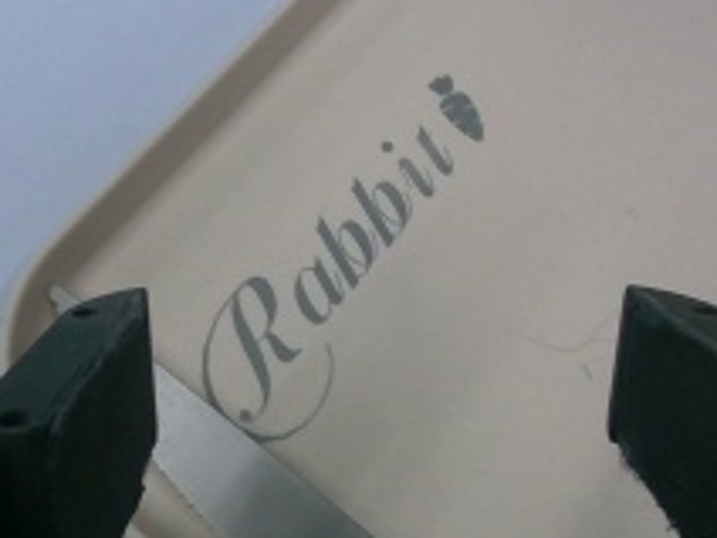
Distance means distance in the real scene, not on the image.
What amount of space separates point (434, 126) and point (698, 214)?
2.70 inches

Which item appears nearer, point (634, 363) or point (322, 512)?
point (634, 363)

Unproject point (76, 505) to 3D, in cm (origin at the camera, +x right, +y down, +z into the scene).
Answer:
(-2.8, 2.3, 7.0)

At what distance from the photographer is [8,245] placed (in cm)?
17.7

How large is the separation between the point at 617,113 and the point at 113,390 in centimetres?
15.7

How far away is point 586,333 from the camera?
173 mm

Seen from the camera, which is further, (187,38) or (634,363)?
(187,38)

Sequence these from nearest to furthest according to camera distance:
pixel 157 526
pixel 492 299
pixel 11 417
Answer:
pixel 11 417
pixel 157 526
pixel 492 299

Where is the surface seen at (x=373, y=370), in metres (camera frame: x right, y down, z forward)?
(0.003, 0.023, 0.167)

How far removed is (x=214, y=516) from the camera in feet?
0.504

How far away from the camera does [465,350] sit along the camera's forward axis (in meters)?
0.170

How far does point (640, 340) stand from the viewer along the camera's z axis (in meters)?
0.100

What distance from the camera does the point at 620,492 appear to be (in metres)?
0.161

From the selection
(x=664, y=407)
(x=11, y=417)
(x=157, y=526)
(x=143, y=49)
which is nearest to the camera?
(x=11, y=417)

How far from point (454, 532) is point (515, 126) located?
0.101m

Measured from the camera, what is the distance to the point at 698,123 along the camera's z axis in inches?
7.68

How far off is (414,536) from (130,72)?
0.452ft

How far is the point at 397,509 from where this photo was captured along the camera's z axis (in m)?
0.157

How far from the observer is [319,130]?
189mm

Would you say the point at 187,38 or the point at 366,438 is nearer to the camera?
the point at 366,438

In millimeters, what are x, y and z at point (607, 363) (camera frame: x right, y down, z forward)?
(57, 22, 170)

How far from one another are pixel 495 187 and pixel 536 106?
2.7cm
